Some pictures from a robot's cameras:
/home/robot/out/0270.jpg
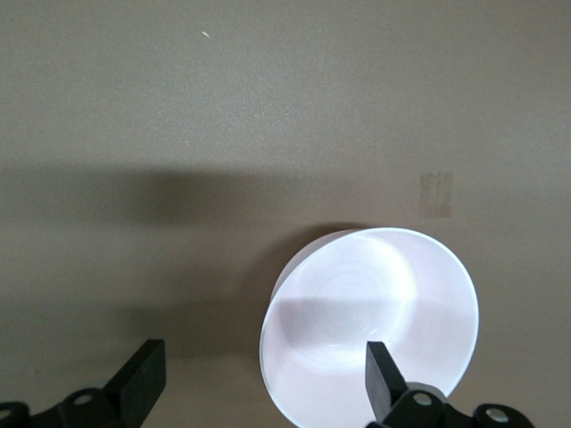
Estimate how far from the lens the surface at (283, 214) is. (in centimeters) 20.2 cm
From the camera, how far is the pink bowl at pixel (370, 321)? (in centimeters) 22.5 cm
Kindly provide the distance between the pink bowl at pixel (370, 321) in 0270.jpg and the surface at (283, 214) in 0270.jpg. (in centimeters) 9.2 cm
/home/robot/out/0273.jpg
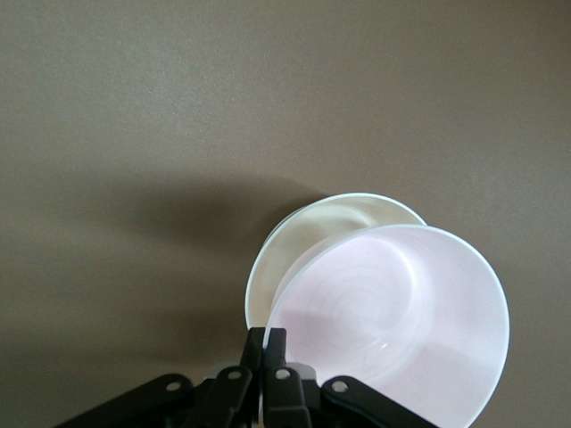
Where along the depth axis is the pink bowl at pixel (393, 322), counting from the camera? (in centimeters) 20.4 cm
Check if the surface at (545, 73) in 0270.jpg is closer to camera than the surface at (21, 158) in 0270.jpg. no
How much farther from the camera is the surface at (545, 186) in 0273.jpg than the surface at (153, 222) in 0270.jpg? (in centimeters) 6.9 cm
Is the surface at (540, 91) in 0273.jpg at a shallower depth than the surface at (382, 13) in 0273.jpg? no
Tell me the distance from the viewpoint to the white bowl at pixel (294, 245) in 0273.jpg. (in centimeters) 21.5 cm
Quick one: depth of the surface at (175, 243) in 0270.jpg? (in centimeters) 19.3 cm
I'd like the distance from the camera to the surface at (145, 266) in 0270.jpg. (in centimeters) 19.3 cm
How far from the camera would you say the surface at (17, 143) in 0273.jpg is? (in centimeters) 17.9 cm
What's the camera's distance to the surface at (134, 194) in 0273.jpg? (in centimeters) 19.7 cm
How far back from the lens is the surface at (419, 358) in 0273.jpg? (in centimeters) 19.0 cm
